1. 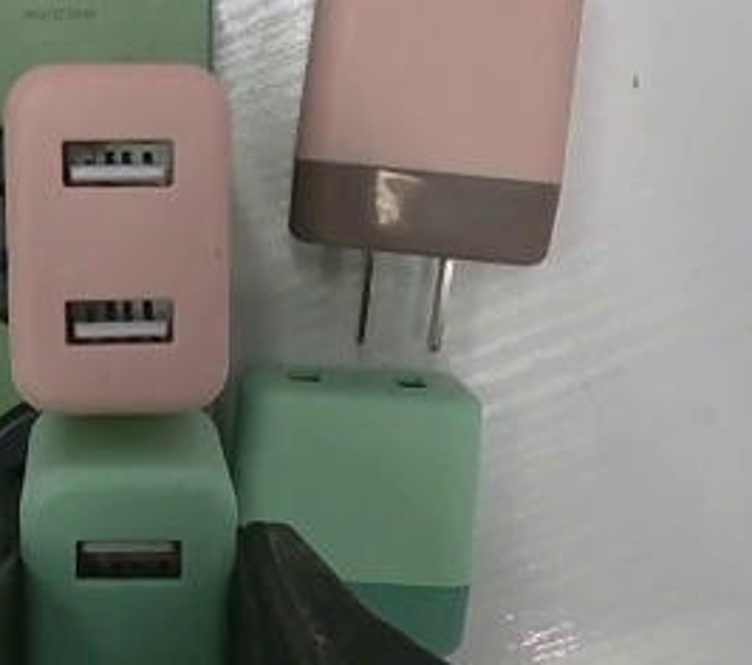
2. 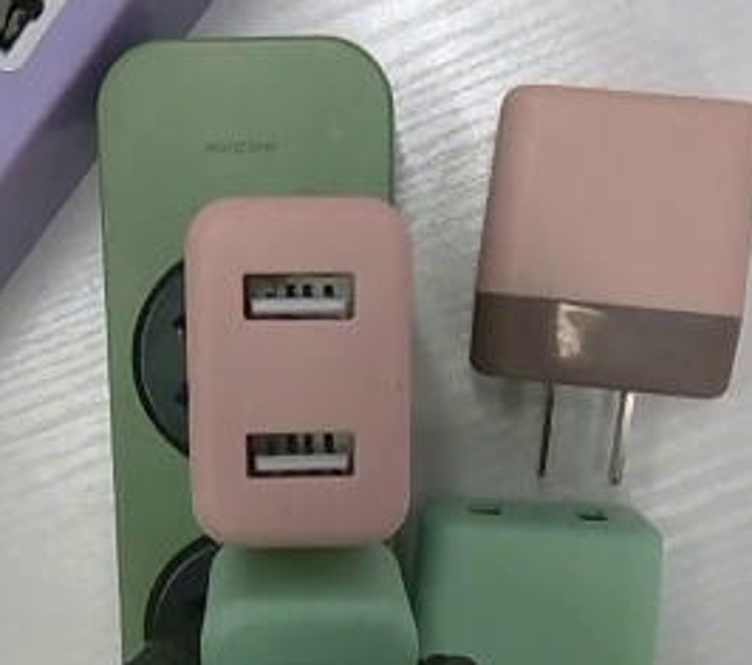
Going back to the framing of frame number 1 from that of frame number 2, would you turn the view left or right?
Right
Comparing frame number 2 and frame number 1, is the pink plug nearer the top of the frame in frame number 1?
Yes
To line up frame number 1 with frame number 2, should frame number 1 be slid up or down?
Down
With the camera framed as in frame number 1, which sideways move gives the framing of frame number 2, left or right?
Left
